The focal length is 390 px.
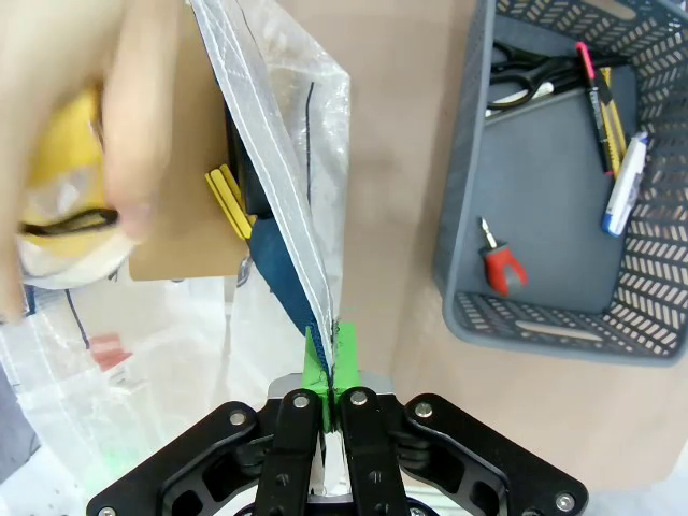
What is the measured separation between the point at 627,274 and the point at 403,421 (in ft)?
1.282

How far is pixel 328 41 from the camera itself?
0.336 m

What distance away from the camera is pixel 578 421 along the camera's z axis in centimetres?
38.8

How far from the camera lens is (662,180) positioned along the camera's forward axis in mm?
305

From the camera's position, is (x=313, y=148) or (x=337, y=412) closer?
(x=337, y=412)

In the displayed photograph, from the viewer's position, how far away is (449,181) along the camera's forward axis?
34.4cm

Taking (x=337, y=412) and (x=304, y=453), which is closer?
(x=304, y=453)

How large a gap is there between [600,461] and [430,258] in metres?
0.379

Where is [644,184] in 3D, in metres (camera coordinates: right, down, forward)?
(0.329, -0.088, 0.334)

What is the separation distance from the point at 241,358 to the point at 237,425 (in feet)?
0.937

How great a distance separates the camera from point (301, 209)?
0.397 feet

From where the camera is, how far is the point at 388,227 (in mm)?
362

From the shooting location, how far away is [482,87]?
0.220 meters

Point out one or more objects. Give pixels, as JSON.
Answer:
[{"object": "yellow packet", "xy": [63, 183]}]

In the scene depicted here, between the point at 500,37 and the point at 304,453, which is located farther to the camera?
the point at 500,37

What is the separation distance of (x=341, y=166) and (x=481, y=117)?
15.0 cm

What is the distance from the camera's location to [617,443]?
0.393 m

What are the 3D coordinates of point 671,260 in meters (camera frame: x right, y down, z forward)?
(0.321, -0.004, 0.288)
